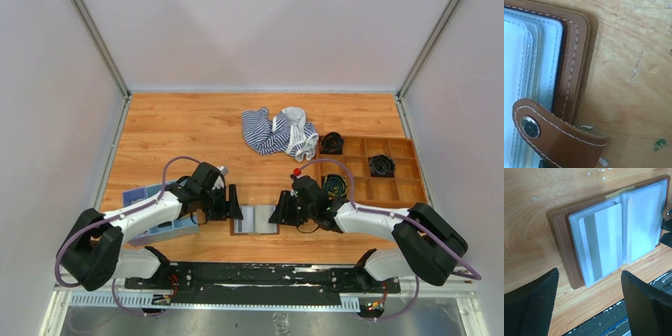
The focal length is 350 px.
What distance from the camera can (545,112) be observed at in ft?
0.418

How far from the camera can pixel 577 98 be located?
0.138 m

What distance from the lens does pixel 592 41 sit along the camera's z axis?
0.425 feet

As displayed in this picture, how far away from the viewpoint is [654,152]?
0.424ft

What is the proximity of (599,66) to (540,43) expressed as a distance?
0.023 meters

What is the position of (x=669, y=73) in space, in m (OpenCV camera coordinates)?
(0.025, -0.003, 0.120)

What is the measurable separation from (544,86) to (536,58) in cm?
1.1

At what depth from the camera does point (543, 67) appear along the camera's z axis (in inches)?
5.19

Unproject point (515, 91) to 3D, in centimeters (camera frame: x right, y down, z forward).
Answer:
(-2.9, 0.3, 13.7)

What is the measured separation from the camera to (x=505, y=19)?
13.1cm

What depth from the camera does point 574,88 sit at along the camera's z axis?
0.133m

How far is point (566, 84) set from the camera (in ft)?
0.438

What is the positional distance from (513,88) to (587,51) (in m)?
0.033

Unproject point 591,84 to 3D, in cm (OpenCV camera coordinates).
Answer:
(0.1, 0.0, 13.4)

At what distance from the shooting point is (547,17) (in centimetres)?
12.9
